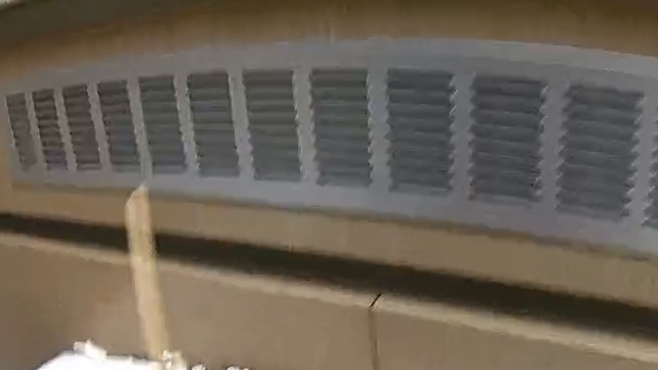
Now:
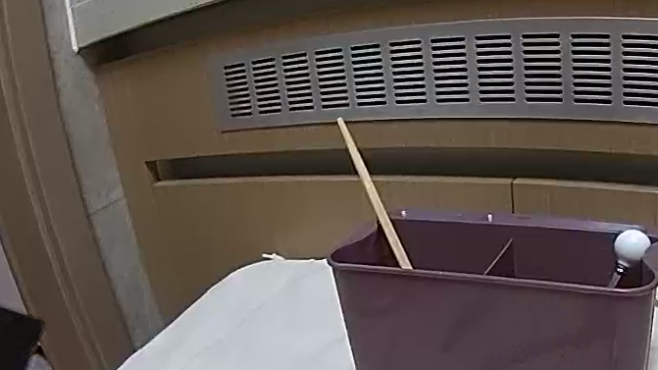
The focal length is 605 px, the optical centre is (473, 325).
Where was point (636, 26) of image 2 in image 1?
[604, 73]
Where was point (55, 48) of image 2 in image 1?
out of view
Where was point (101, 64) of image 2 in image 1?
out of view
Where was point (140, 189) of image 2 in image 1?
out of view
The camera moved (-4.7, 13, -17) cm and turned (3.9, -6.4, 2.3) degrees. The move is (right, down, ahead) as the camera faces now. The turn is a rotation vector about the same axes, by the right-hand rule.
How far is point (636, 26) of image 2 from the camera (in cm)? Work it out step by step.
Match in image 1: (604, 73)
Lens distortion: too large to triangulate
Depth by eye: about 38.4 cm
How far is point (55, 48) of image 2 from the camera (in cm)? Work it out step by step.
Match in image 1: out of view, so can't triangulate
Depth by eye: about 51.2 cm
